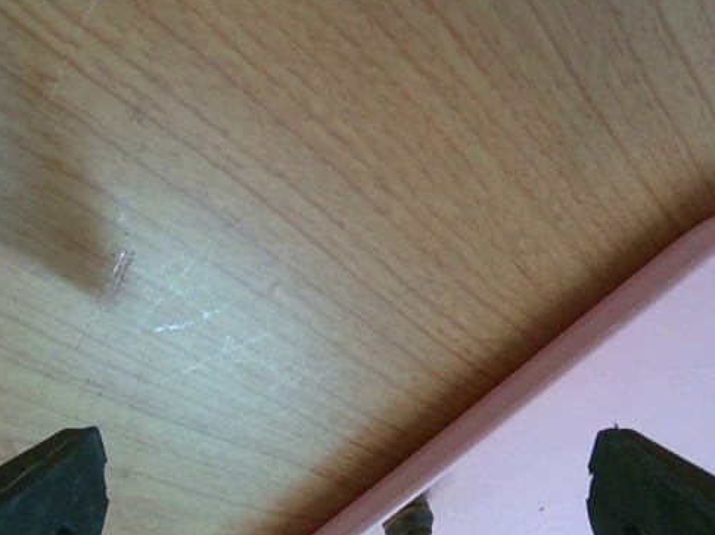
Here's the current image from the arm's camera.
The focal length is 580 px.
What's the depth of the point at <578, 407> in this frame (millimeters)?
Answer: 176 mm
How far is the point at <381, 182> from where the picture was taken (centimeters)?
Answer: 11.4 cm
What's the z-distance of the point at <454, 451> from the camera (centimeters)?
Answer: 15.1 cm
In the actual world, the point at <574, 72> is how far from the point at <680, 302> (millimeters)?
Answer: 83 mm
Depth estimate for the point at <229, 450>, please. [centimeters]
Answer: 14.6 cm
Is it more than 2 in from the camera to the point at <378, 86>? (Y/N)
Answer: Y
